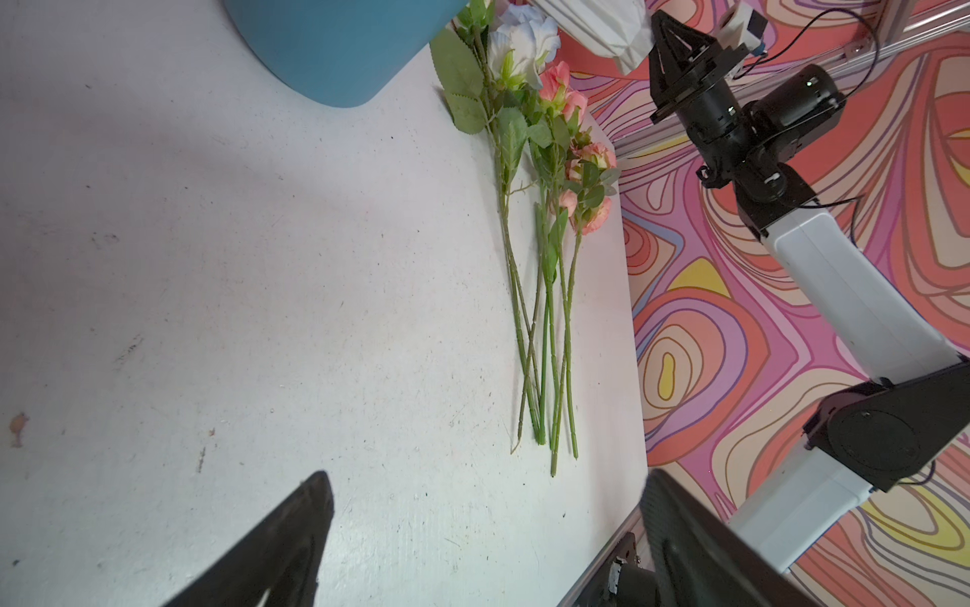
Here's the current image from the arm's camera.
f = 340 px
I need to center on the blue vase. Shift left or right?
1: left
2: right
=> 1
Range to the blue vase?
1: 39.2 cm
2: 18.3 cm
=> 2
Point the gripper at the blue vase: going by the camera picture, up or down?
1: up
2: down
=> 1
